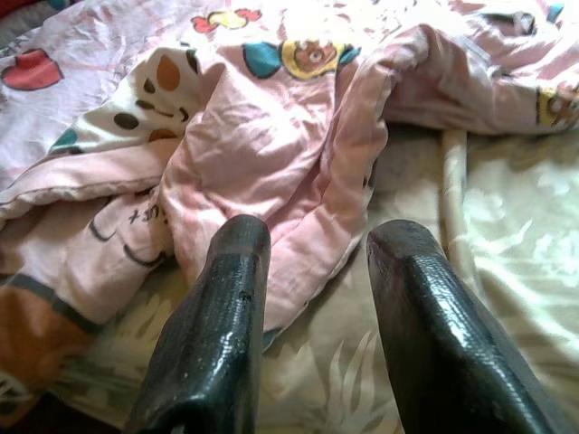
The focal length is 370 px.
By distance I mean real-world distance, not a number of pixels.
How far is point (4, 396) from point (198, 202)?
20.8cm

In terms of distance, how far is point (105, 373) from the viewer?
33.1cm

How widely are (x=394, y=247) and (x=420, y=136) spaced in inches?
13.39

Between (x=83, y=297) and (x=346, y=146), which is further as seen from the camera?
(x=346, y=146)

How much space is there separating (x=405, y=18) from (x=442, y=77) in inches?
11.95

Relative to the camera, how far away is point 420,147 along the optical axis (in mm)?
379

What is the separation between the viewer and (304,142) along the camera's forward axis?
33.6 centimetres

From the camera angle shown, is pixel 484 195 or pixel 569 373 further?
pixel 484 195

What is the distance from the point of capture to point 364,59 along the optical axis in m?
0.358

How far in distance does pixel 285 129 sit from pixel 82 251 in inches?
7.79

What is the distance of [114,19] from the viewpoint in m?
0.529

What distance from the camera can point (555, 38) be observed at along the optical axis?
45.7 centimetres

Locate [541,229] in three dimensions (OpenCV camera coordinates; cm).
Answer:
(22.2, 0.8, 31.8)

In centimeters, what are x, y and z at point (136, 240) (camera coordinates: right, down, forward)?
(-12.3, 1.7, 28.6)

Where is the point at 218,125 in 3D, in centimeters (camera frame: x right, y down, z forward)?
(-6.0, -7.7, 29.5)

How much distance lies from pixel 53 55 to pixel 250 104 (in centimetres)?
34.1

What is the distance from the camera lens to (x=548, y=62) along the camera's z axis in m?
0.422

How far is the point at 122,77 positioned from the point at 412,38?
14.36 inches

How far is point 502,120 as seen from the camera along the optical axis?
0.375 meters

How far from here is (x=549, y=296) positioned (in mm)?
276

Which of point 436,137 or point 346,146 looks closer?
point 346,146

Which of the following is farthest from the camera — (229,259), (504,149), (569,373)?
(504,149)

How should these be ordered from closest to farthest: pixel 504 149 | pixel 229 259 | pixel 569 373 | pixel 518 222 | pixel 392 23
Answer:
pixel 229 259
pixel 569 373
pixel 518 222
pixel 504 149
pixel 392 23
